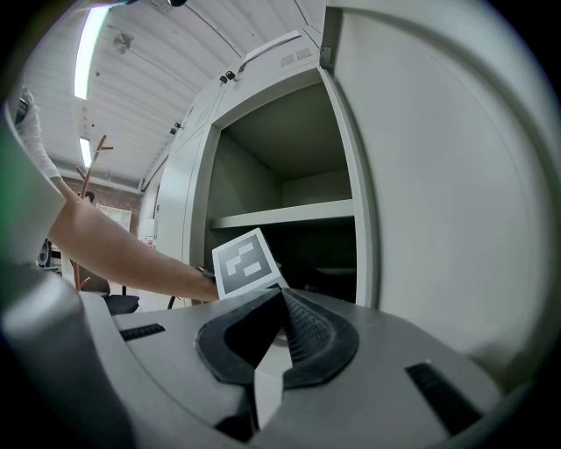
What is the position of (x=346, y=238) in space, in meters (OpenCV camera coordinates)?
(0.241, 0.057, 0.458)

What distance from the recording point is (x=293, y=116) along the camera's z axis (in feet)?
0.833

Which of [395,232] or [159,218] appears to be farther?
[159,218]

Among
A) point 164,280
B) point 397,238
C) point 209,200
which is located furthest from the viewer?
point 209,200

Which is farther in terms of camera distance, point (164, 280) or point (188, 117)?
point (188, 117)

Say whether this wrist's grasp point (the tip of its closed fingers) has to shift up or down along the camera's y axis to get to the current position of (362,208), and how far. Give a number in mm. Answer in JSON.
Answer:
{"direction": "up", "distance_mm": 64}

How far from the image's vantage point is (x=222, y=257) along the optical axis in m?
0.141

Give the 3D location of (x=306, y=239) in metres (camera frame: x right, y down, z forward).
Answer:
(0.101, 0.070, 0.529)

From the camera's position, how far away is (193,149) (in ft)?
0.854

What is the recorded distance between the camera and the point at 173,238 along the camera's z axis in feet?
0.782

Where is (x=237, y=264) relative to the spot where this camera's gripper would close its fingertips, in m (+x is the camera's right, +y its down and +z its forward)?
(-0.040, -0.009, 0.025)

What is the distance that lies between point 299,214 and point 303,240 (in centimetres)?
37.4

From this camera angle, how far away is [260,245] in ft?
0.462

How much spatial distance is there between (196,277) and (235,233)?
0.533 ft

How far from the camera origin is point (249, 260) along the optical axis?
0.132m

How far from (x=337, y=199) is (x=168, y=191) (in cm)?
56.8

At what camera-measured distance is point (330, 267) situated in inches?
18.59

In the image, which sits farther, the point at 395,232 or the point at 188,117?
the point at 188,117

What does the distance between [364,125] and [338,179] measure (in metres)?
0.432

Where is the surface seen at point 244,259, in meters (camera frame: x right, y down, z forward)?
(-0.039, 0.038, 0.134)

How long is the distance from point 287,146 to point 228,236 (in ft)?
1.003

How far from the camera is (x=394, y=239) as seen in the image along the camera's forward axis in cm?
8.0

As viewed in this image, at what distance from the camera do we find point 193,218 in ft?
0.693

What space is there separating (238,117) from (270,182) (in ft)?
0.969

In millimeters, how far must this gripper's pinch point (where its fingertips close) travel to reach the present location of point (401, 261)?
102

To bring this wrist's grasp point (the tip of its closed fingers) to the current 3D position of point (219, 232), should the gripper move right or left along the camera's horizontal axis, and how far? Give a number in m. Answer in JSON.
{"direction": "left", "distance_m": 0.128}

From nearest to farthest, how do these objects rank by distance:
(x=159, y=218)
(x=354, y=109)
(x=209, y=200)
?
(x=354, y=109) < (x=209, y=200) < (x=159, y=218)
